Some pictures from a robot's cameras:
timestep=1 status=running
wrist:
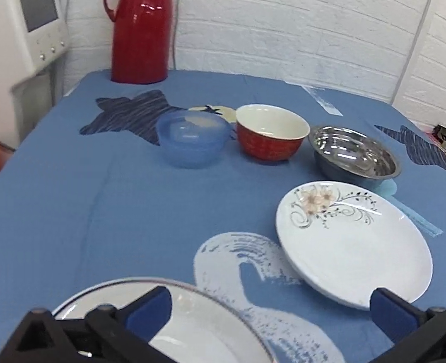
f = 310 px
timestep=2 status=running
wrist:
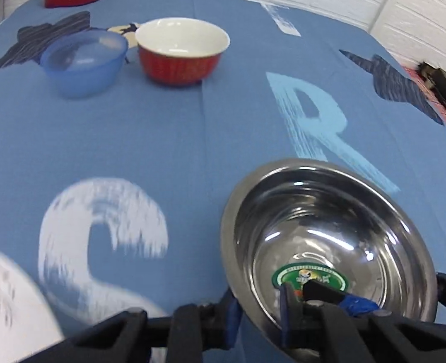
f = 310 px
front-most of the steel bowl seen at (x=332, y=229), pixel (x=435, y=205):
The steel bowl seen at (x=332, y=229)
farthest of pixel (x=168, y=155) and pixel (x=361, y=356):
Pixel (x=168, y=155)
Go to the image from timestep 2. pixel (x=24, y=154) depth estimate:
9.7 inches
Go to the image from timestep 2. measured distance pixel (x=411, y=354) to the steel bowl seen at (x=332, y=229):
5.9 inches
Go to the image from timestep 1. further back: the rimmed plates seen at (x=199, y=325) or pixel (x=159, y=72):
Pixel (x=159, y=72)
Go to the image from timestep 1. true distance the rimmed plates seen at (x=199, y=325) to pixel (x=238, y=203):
6.9 inches
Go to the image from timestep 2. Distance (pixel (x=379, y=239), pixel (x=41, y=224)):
9.8 inches
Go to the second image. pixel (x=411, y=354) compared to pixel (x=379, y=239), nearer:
Pixel (x=411, y=354)
